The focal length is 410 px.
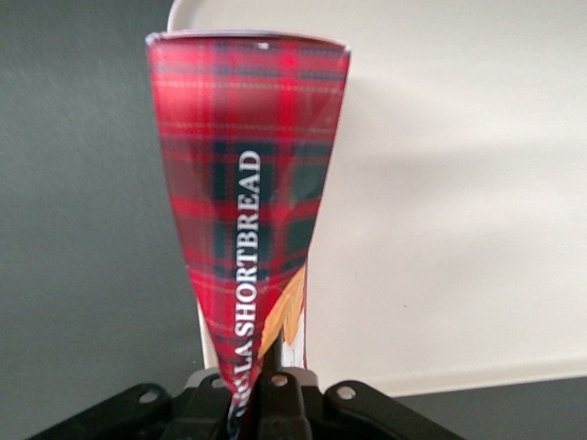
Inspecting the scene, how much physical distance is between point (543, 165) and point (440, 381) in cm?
16.4

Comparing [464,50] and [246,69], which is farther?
[464,50]

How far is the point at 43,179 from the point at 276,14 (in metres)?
0.166

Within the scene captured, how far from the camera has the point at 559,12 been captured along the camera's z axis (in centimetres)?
24.7

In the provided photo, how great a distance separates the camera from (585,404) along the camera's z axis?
0.313 meters

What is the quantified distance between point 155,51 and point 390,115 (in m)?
0.189

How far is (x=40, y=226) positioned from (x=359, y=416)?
226 millimetres

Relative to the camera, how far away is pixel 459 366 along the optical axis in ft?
0.963

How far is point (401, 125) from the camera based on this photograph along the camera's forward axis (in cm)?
25.2

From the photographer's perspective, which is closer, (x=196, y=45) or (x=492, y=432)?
(x=196, y=45)

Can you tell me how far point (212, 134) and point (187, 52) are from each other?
1.7 cm

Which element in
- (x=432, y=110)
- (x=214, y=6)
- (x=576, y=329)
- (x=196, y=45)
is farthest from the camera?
(x=576, y=329)

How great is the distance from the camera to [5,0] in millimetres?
216

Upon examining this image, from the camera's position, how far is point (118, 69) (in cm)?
22.9

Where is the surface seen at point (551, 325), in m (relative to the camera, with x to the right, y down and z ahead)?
(0.184, 0.075, 0.295)

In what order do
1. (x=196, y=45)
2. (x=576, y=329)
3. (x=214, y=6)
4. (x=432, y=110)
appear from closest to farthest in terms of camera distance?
(x=196, y=45) < (x=214, y=6) < (x=432, y=110) < (x=576, y=329)

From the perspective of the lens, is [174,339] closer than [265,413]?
No

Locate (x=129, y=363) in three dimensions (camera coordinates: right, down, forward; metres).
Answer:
(-0.108, 0.094, 0.267)

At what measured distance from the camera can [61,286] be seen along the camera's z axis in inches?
9.92

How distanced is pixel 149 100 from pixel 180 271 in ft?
0.347

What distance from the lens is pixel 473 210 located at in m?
0.269

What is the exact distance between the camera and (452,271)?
0.277 meters

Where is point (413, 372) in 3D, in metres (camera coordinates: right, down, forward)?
(0.084, 0.108, 0.290)
